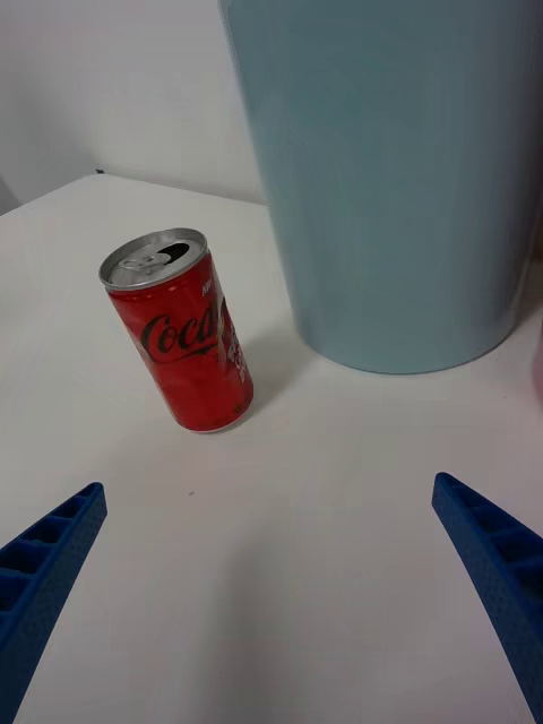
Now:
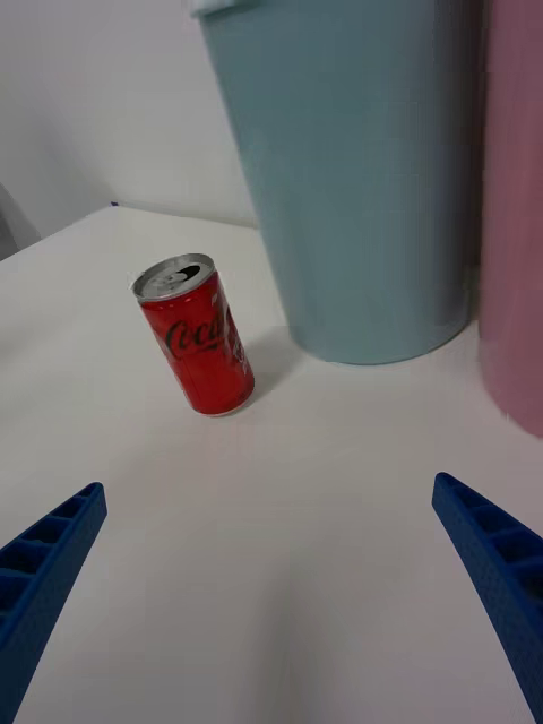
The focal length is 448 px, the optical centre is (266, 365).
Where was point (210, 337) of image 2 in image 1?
[200, 338]
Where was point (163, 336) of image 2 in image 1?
[138, 335]
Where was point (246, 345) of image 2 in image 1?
[244, 346]
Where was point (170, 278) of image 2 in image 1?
[149, 260]
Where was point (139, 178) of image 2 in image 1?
[127, 142]
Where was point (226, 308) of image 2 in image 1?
[221, 300]
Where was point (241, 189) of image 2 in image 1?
[242, 157]
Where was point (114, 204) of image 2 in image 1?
[100, 171]
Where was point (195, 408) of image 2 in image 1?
[181, 424]
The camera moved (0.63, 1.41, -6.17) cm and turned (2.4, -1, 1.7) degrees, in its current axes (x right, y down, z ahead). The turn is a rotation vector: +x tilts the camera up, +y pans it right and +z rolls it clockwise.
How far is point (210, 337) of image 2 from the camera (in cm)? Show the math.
Match in image 1: (200, 338)
Lens distortion: small
Without the rotation = (200, 338) rotated by (-2.4, 1, -1.7) degrees = (208, 359)
Disparity in y = 359 - 337 = 22 px
Pixels from centre = 359 - 365 = -6 px
Depth = (focal length * move down - pixels from centre * move ahead) / disparity = (448 * 1.41 - (-6) * (-6.17)) / 22 = (631.68 - 37.02) / 22 = 594.66 / 22 = 27.0 cm
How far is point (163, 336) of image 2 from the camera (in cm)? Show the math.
Match in image 1: (138, 335)
Lens distortion: small
Without the rotation = (138, 335) rotated by (-2.4, 1, -1.7) degrees = (146, 358)
Disparity in y = 358 - 336 = 22 px
Pixels from centre = 358 - 365 = -7 px
Depth = (focal length * move down - pixels from centre * move ahead) / disparity = (448 * 1.41 - (-7) * (-6.17)) / 22 = (631.68 - 43.19) / 22 = 588.49 / 22 = 26.7 cm
